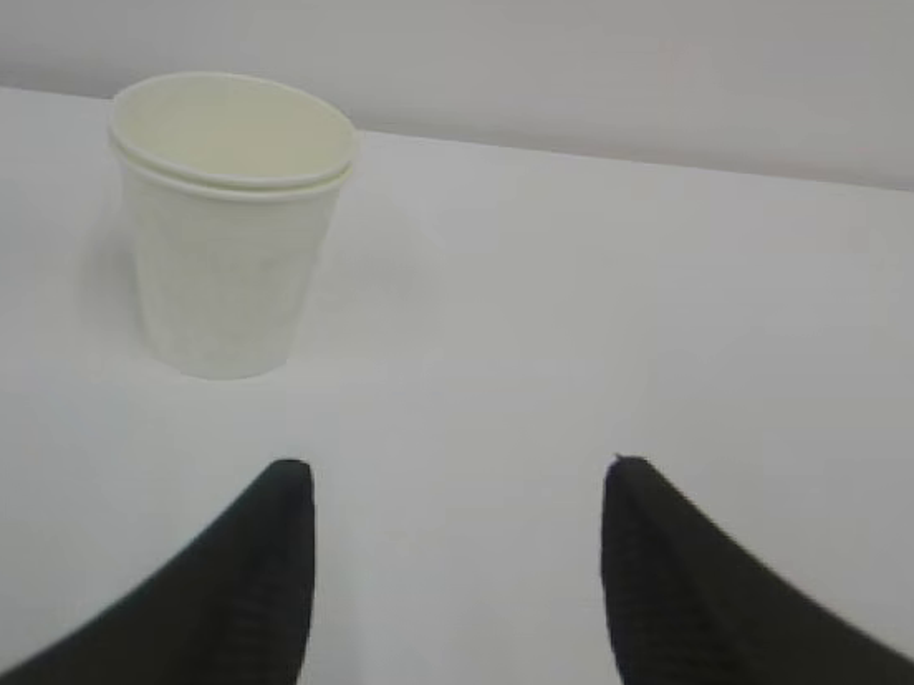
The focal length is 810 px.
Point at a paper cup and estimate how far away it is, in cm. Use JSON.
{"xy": [230, 225], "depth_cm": 23.8}
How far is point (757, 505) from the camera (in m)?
0.288
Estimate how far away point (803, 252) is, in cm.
45.8
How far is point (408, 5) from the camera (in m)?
0.445
